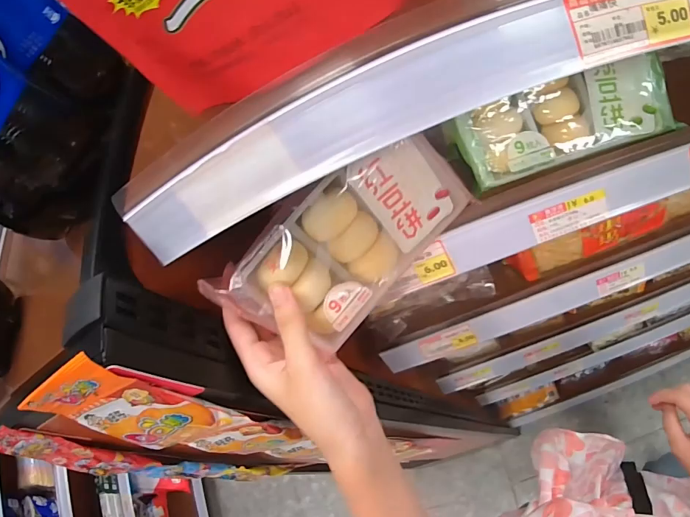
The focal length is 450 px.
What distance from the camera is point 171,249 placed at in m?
0.27

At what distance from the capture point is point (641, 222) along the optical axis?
414 mm

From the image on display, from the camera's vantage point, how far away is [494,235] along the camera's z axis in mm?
336

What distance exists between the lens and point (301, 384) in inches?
10.66

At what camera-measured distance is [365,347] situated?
60.8cm

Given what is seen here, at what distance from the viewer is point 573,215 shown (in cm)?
31.7

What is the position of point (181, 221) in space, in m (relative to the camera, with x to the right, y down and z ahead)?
(-0.097, -0.023, 0.253)

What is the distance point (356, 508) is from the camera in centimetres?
29.8

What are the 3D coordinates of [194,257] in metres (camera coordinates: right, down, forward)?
(-0.098, -0.002, 0.281)

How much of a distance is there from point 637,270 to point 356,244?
0.36 meters

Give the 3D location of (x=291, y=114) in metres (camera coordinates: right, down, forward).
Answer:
(-0.028, -0.069, 0.211)

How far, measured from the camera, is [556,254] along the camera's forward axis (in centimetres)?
46.2

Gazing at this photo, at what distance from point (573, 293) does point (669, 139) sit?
0.25 metres

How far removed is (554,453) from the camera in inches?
19.39

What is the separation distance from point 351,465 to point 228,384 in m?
0.10

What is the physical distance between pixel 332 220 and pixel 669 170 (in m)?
0.26
